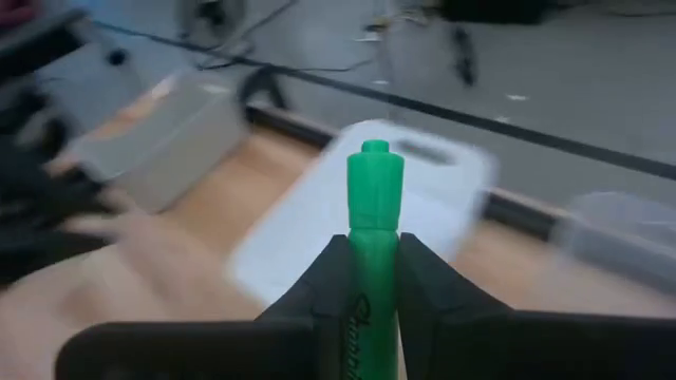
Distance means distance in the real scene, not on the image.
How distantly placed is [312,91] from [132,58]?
1659 mm

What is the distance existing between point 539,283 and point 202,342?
1.037 feet

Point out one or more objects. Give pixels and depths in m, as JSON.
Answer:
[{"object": "green marker", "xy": [372, 206], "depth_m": 0.099}]

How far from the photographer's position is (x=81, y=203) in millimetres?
229

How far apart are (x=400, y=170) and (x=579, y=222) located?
0.281m

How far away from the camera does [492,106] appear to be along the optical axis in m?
1.713

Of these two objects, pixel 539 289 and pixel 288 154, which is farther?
pixel 288 154

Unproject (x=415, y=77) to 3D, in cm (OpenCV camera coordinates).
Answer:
(47.2, -67.2, 200.8)

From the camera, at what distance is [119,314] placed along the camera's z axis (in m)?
0.354

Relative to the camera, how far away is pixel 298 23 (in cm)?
274.8

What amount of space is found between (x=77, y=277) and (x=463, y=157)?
0.443 meters

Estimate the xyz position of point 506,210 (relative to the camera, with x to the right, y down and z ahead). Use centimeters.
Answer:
(16.1, 1.7, 32.1)

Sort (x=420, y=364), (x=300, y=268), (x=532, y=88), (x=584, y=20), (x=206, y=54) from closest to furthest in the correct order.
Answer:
(x=420, y=364) < (x=300, y=268) < (x=532, y=88) < (x=584, y=20) < (x=206, y=54)

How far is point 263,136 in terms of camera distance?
1.607 ft

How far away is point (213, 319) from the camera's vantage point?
0.328m

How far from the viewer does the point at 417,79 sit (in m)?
1.991

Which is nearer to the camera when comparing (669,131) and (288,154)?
(288,154)

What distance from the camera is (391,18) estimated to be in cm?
249.5
